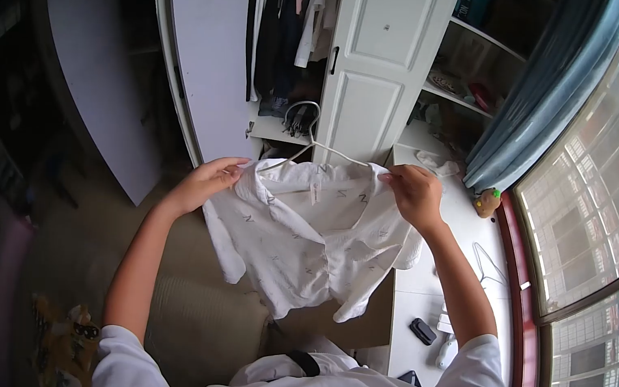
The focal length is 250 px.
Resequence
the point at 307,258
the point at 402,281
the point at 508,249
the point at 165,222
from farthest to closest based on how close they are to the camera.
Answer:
the point at 508,249 > the point at 402,281 > the point at 307,258 > the point at 165,222

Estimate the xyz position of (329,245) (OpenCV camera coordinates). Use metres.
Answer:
(0.042, 0.109, 0.513)

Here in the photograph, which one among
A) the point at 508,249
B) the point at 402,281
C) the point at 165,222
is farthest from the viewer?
the point at 508,249

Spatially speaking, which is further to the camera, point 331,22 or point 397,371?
point 331,22

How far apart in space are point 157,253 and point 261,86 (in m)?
1.043

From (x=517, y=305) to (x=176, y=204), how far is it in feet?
4.038

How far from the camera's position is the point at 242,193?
0.390 m

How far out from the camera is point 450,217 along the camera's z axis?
1.067 m

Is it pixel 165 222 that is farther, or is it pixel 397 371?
pixel 397 371

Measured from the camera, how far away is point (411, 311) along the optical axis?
0.738 m

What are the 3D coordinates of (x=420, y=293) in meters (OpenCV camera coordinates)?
(0.396, 0.356, 0.776)

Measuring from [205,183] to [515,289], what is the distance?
1208 mm

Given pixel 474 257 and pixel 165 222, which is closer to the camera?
pixel 165 222

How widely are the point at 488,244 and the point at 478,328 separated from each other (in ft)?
2.948

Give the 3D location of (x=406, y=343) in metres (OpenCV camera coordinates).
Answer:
(0.318, 0.496, 0.671)

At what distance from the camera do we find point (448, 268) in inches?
12.87

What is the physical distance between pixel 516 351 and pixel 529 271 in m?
0.381

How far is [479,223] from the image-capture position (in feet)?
3.371

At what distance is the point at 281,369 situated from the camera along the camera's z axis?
0.393 metres

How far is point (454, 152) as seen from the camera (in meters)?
1.265

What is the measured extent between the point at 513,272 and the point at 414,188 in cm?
97.4

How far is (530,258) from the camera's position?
808 mm

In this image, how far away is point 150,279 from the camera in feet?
0.967
